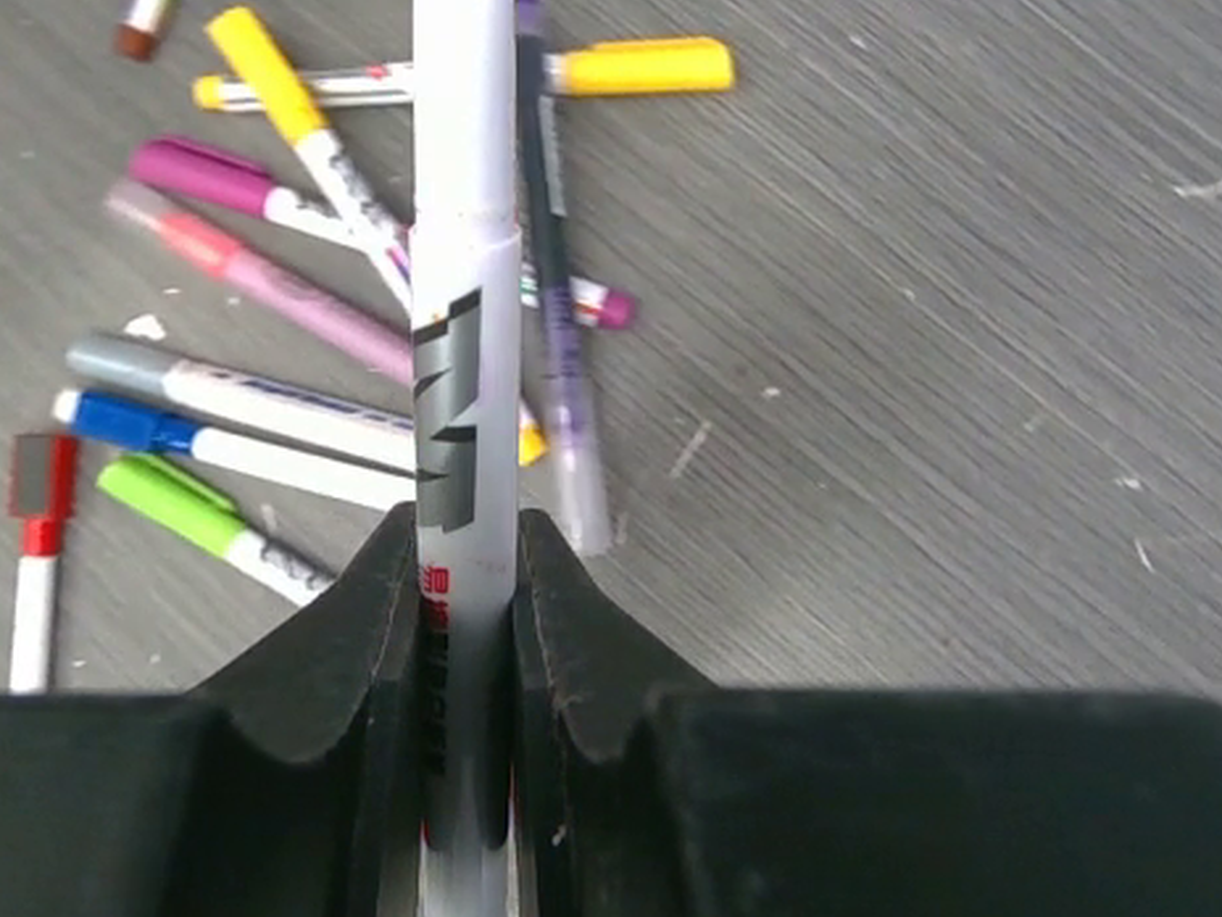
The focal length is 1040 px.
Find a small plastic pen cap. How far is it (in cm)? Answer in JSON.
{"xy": [670, 64], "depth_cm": 25.6}
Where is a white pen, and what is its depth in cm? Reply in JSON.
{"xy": [464, 235], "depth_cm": 9.8}
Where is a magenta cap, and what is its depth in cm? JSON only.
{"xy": [177, 167], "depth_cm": 27.9}
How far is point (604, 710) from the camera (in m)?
0.076
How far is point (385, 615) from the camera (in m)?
0.099
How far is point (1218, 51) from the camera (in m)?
0.245
